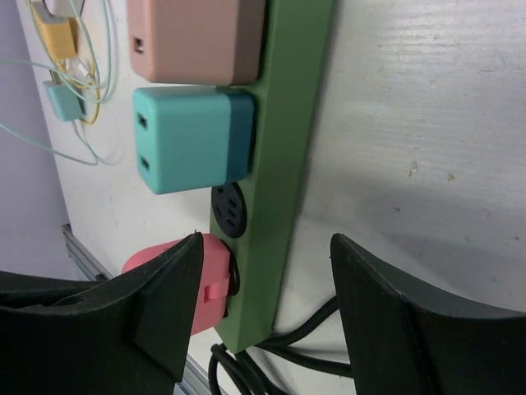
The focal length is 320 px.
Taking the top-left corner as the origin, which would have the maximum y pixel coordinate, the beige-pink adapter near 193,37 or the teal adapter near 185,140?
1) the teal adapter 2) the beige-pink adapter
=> 1
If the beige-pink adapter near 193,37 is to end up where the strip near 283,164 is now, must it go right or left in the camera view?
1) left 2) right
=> 2
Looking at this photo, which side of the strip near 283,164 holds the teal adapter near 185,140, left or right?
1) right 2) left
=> 2
